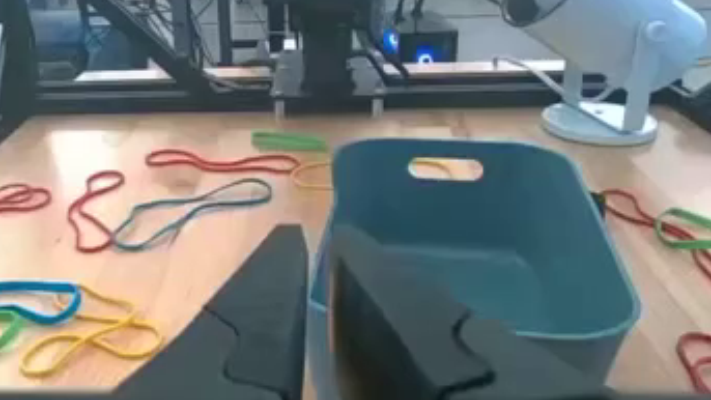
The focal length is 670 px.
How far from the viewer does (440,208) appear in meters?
0.46

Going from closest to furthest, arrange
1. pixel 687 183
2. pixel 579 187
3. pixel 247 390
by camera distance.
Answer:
pixel 247 390
pixel 579 187
pixel 687 183

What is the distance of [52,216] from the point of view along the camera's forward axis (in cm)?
51.3

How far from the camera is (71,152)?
0.64 metres

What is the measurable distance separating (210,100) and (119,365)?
446 millimetres

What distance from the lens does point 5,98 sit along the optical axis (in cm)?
71.4

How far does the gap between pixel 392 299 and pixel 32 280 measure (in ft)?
1.35

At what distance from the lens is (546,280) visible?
427 mm

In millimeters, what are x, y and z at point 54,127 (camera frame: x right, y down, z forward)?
(-333, -80, 702)

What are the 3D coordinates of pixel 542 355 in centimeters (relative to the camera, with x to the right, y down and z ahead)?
(1.8, 1.6, 7.2)

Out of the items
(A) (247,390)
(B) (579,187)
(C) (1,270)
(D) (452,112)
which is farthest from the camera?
(D) (452,112)

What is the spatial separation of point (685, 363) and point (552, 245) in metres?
0.09

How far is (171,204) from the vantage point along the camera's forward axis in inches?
21.19

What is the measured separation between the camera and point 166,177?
590 millimetres

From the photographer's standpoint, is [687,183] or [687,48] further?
[687,48]

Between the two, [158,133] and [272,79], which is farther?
[272,79]

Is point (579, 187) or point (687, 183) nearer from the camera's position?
point (579, 187)

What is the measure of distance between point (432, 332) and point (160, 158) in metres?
0.59

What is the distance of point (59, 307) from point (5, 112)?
16.40 inches

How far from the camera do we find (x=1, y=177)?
583mm

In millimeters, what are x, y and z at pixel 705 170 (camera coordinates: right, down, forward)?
(291, -26, 616)

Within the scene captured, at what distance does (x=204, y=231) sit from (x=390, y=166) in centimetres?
15.0

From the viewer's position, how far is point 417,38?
121.35 inches
